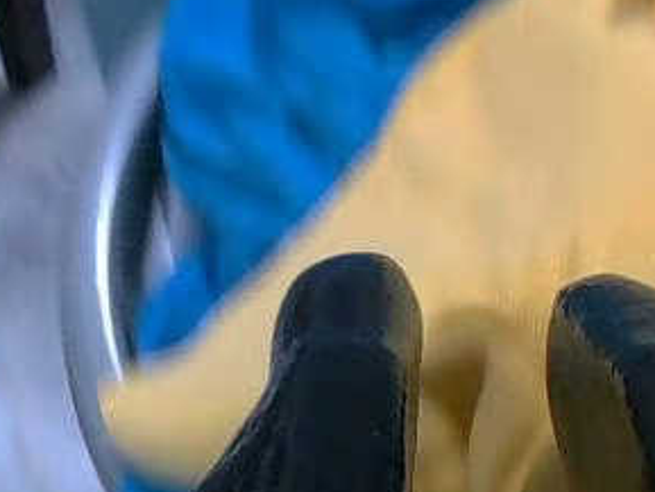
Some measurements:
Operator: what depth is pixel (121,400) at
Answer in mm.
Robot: about 173 mm
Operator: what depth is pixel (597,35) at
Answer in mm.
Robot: about 190 mm
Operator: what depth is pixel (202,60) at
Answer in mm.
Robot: about 255 mm
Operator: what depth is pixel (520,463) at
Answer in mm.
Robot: about 116 mm
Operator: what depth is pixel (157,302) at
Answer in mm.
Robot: about 243 mm
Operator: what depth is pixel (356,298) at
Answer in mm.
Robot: about 89 mm
